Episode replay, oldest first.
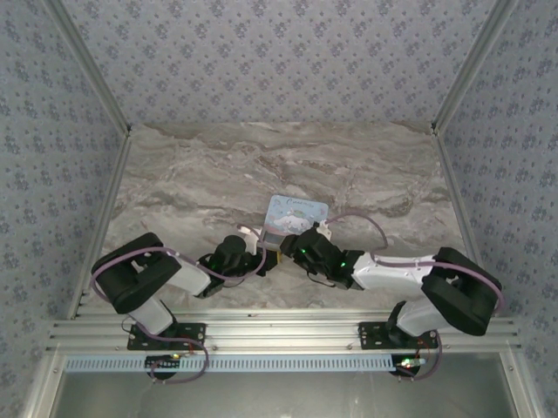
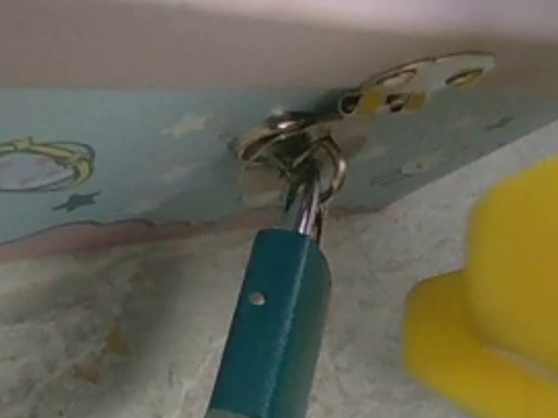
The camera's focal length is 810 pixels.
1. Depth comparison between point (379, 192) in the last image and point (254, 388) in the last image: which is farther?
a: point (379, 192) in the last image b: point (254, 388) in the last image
a
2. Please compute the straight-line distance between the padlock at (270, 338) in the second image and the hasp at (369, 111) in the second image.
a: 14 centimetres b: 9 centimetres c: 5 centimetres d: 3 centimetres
d
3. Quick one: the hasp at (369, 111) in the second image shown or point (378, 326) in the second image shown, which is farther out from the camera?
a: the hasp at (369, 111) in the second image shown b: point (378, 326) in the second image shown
b
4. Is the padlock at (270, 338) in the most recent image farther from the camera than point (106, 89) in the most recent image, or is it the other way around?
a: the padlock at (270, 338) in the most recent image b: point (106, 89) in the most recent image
a
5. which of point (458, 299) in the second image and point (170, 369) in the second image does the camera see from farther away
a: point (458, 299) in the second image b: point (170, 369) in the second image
b
